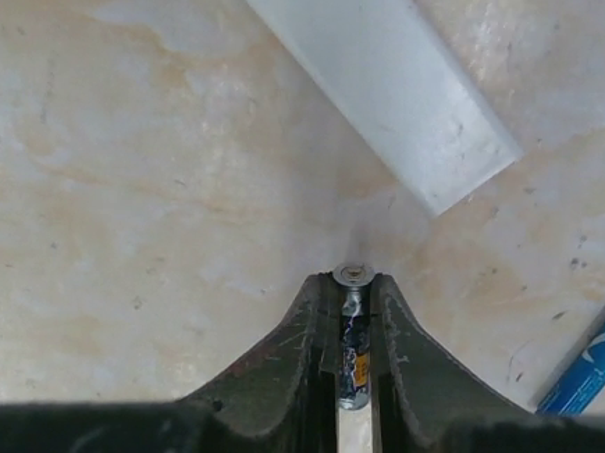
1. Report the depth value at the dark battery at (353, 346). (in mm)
146 mm from the camera.
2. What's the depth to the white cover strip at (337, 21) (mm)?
Somewhere near 135 mm.
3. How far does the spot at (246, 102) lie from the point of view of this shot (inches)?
Depth: 5.7 in.
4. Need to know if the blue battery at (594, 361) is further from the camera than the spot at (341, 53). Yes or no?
Yes
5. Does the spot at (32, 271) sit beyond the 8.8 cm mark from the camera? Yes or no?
Yes
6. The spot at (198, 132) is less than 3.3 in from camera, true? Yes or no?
No
